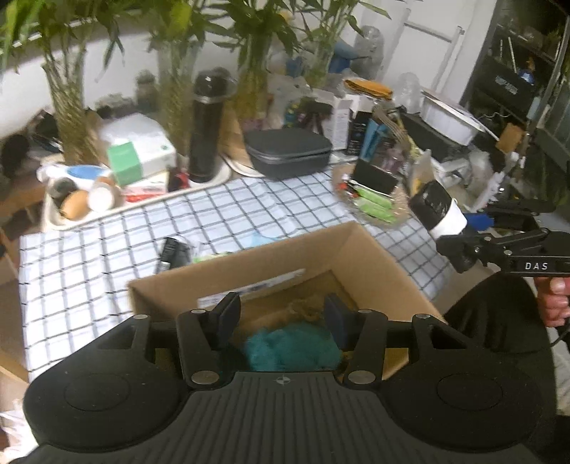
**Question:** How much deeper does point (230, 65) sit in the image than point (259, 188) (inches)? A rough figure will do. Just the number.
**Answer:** 13

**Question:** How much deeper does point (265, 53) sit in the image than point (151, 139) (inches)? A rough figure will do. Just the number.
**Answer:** 4

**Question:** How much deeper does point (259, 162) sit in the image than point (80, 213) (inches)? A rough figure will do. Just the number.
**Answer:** 7

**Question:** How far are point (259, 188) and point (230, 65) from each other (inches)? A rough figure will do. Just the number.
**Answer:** 28

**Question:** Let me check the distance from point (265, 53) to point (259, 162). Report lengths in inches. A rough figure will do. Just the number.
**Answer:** 13

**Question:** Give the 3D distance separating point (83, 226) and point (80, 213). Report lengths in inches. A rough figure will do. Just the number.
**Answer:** 1

